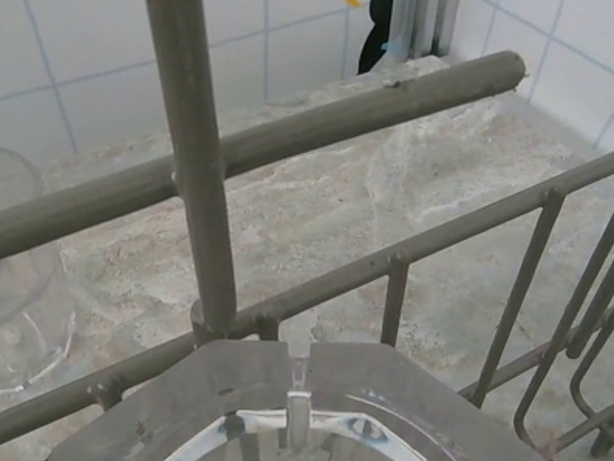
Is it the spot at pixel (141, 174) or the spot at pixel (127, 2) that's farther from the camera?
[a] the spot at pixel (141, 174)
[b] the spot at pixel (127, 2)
b
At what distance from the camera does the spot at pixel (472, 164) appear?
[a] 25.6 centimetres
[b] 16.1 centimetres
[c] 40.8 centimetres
c
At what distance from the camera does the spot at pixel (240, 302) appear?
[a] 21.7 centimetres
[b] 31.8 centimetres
b
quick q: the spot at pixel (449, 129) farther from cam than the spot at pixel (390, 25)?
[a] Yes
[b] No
b
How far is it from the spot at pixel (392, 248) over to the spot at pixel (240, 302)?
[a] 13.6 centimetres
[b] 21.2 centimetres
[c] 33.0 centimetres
b
